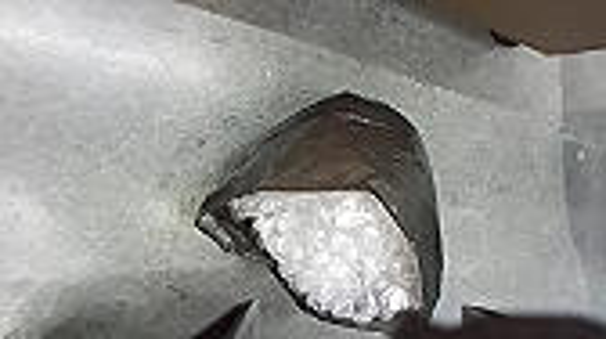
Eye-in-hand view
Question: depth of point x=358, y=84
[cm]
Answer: 64.8

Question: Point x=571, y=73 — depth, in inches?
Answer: 44.2

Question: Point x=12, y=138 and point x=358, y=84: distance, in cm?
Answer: 54.2

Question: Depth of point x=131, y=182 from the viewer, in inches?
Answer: 18.2

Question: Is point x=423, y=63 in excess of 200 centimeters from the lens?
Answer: No.

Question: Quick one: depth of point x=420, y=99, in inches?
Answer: 29.1

